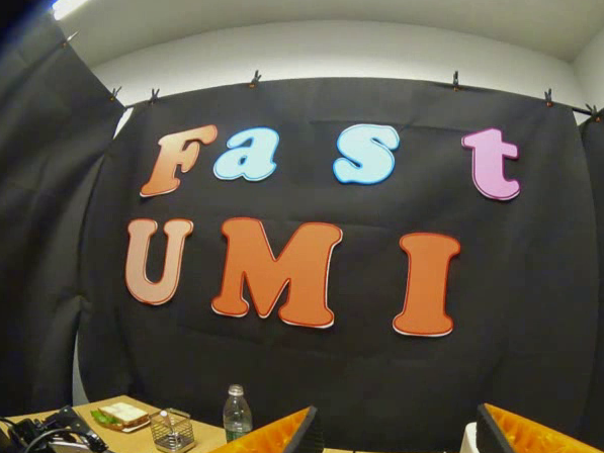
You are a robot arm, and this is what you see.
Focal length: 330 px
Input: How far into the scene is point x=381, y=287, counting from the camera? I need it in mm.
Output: 677 millimeters
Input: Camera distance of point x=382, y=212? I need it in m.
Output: 0.715 meters
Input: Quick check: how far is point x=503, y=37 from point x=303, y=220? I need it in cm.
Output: 194.4 centimeters
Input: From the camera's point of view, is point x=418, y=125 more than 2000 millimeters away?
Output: nope
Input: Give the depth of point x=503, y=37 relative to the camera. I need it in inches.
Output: 56.8 inches
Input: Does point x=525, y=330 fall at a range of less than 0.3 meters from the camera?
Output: nope
